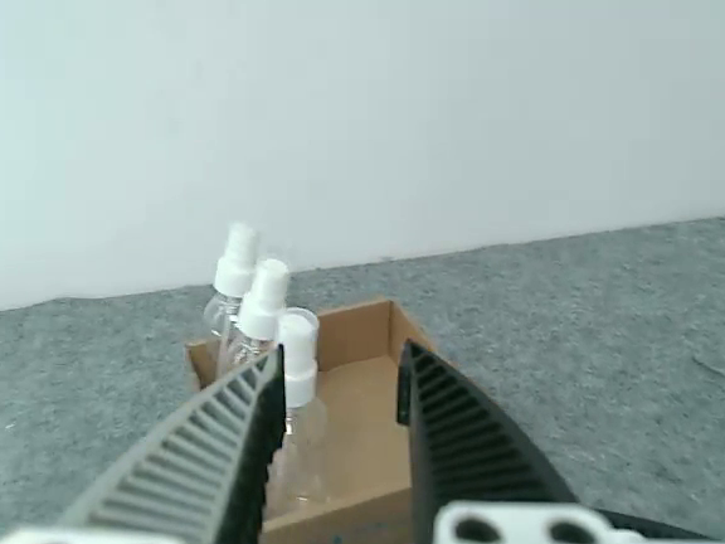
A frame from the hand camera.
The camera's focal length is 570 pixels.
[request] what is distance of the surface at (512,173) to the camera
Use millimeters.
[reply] It's about 617 mm away.
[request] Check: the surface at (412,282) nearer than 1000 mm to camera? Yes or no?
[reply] Yes
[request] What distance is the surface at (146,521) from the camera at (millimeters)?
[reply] Looks like 78 mm.
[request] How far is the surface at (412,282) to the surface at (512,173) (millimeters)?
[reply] I'd say 165 mm.
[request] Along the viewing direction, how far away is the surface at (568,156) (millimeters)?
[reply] It's roughly 627 mm from the lens.
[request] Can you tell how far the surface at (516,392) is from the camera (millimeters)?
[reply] Roughly 452 mm from the viewpoint.
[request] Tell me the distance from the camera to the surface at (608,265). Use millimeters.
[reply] Roughly 632 mm from the viewpoint.
